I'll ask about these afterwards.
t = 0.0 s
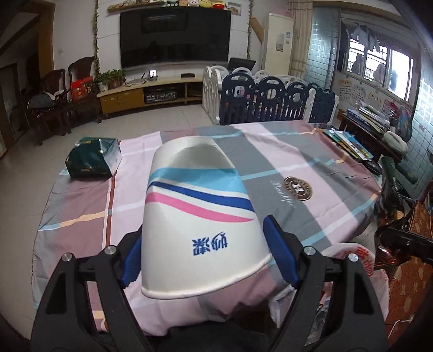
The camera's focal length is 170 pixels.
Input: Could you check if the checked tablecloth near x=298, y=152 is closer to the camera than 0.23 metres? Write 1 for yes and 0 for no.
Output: 0
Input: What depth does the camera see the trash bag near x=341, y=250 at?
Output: Approx. 0.230 metres.
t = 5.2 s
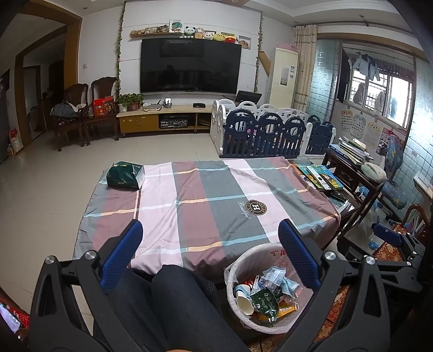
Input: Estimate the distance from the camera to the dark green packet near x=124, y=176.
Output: Approx. 0.618 metres.
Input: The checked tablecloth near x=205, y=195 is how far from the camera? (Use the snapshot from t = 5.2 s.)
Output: Approx. 0.651 metres.
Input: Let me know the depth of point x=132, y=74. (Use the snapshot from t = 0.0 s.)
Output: Approx. 2.003 metres.
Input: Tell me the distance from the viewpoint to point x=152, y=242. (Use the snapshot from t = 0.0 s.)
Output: Approx. 0.072 metres.
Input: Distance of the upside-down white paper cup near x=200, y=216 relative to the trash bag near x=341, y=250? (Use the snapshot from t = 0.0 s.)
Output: Approx. 0.338 metres.
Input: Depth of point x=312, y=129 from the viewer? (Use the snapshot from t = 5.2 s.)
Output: Approx. 1.940 metres.
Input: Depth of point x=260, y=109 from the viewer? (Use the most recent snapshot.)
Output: Approx. 2.470 metres.
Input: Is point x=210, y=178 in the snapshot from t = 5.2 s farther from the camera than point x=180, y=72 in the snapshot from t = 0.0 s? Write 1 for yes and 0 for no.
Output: 0
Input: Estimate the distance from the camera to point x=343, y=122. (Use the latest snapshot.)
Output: Approx. 2.808 metres.
